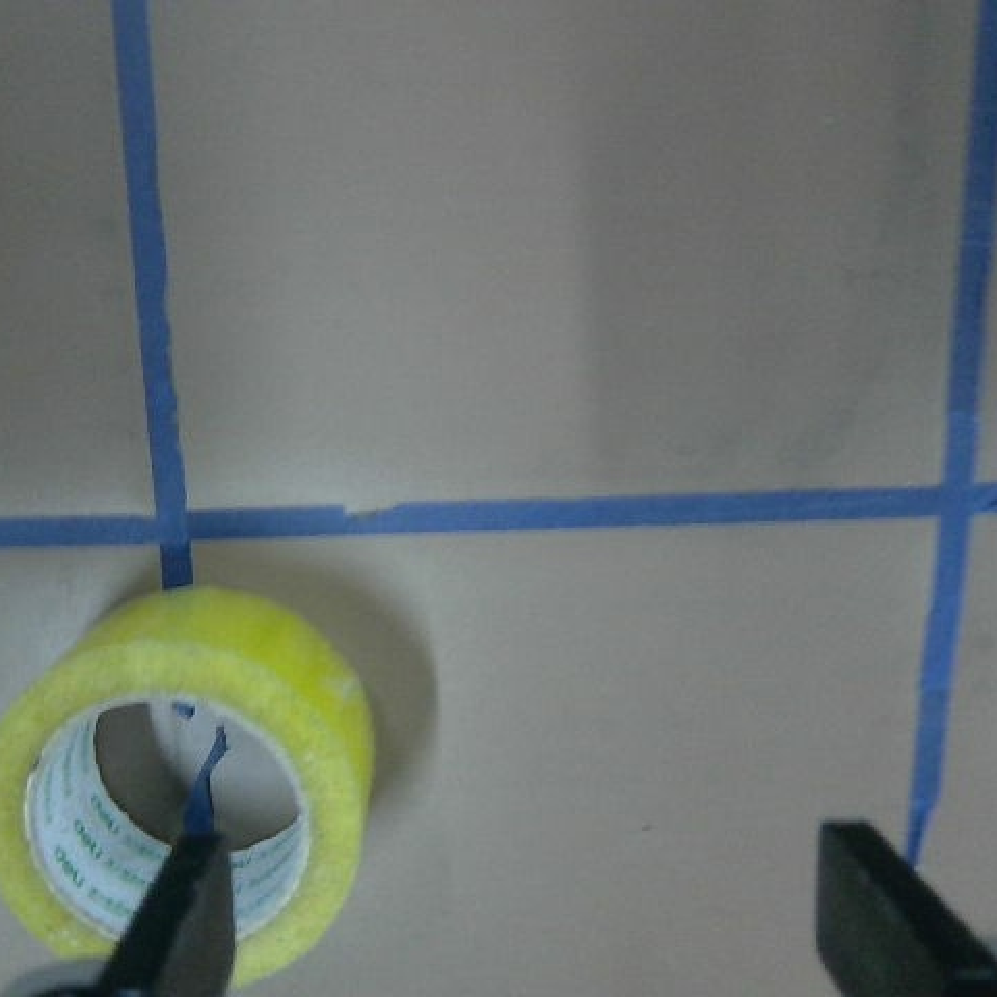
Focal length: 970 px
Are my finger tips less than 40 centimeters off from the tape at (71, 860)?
Yes
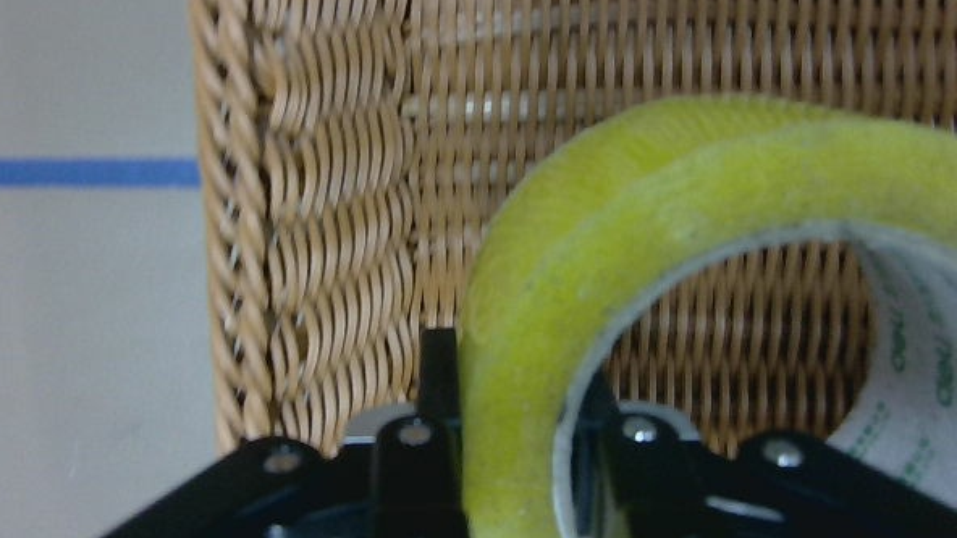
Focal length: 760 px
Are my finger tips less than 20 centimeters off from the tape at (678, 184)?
Yes
